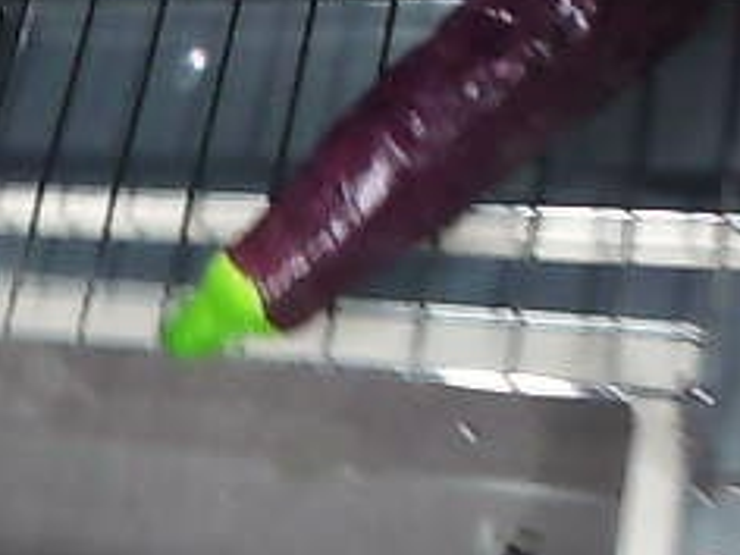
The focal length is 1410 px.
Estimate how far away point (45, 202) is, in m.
0.428
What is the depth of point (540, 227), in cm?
37.2
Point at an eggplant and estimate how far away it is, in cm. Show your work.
Pixel: (471, 120)
Endpoints: (390, 68), (501, 179)
Size in the image = √((501 - 390)² + (179 - 68)²) = 157 px
Physical size ≈ 3.7 cm
Distance from the camera = focal length · physical size / size in the image = 1410 · 3.7 / 157 = 33.2 cm
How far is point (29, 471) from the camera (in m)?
0.455
